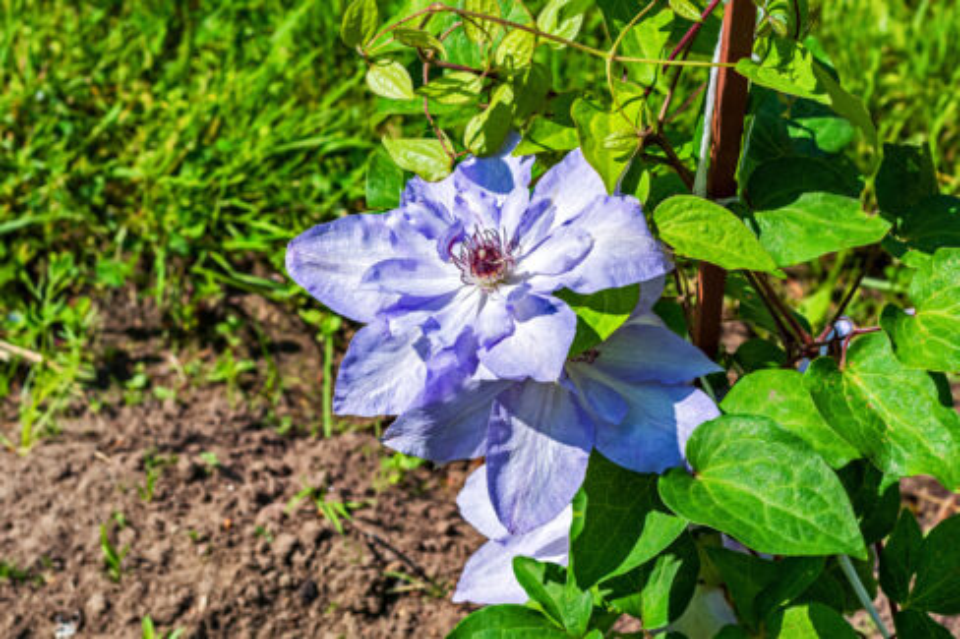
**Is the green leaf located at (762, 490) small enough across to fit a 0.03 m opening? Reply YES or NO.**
NO.

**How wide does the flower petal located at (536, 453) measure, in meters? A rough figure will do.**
0.04

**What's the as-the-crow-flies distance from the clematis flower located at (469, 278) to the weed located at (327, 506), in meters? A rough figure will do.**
0.45

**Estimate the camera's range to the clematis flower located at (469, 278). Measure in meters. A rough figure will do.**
0.56

